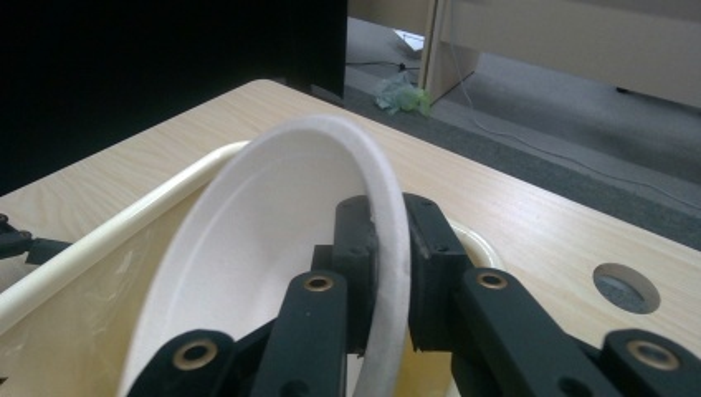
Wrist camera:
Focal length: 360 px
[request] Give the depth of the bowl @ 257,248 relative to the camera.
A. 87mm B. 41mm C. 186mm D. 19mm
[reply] C
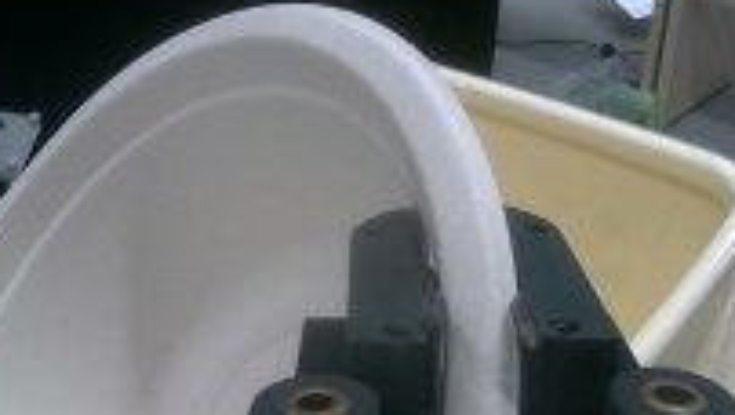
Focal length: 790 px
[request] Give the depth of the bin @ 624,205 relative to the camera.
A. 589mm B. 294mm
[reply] B
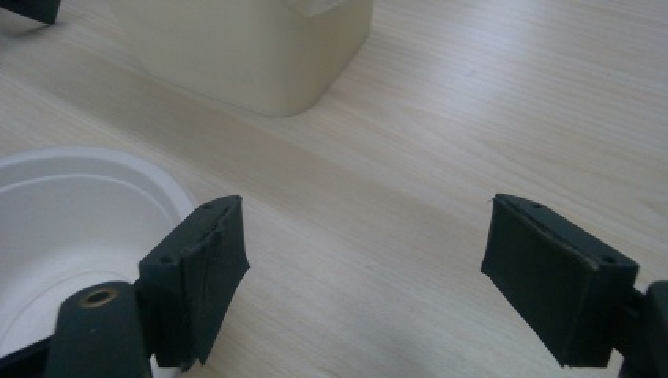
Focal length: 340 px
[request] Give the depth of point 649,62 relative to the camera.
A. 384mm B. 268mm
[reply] B
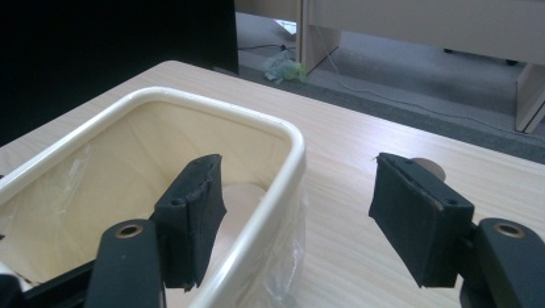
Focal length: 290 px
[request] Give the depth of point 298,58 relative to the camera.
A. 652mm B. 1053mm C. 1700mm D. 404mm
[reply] C
